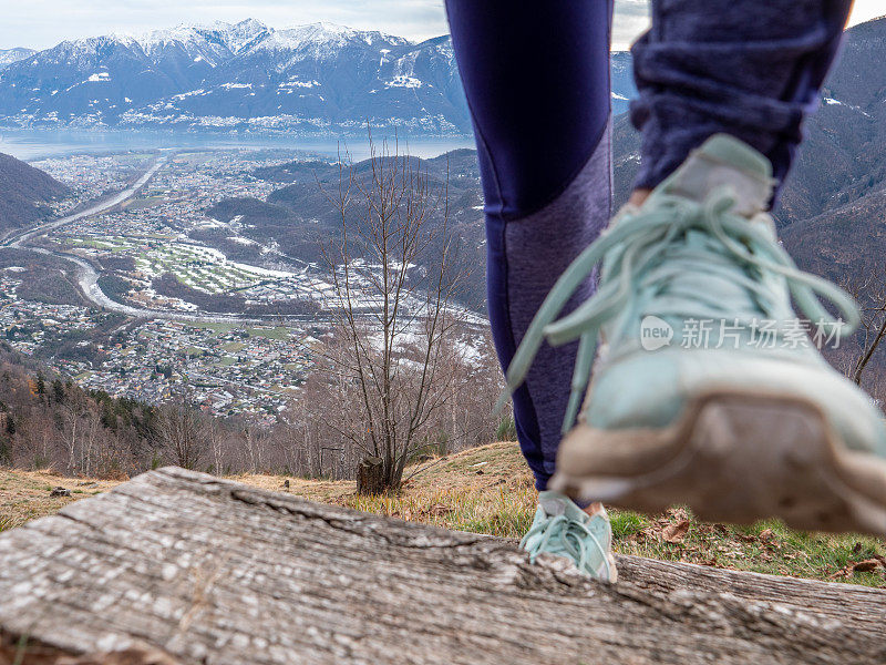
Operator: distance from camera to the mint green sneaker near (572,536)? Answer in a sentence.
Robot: The camera sees the mint green sneaker near (572,536) at a depth of 75.7 cm.
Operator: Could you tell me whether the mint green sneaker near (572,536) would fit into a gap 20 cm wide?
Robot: yes
